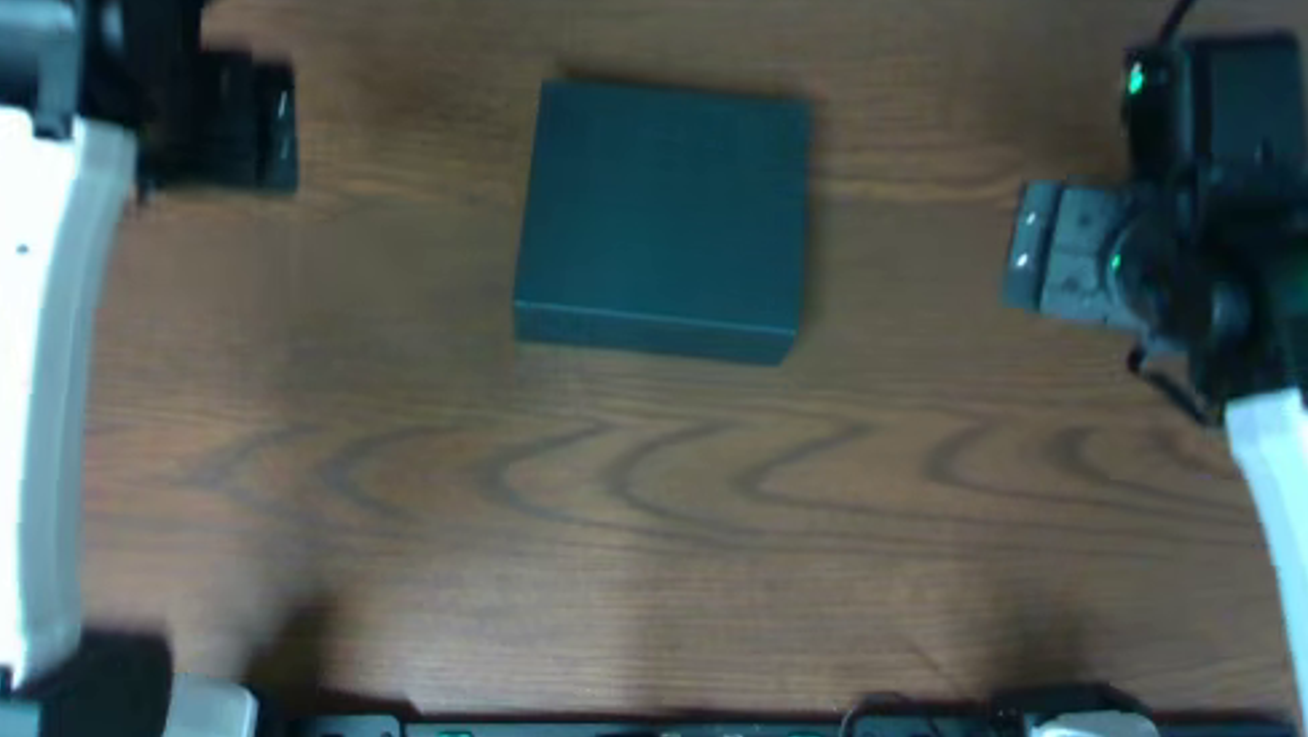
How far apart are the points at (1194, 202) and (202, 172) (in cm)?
42.5
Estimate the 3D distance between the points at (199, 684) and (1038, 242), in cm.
47.8
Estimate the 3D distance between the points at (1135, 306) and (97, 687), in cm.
44.1
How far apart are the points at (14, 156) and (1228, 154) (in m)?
0.43
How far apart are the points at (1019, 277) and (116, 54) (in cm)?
45.0
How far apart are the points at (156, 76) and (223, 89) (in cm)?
14.6
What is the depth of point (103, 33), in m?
0.40
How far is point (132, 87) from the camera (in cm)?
42.2
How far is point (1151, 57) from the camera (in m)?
0.50
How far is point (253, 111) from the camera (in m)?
0.57
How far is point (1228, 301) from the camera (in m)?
0.43
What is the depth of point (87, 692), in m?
0.41
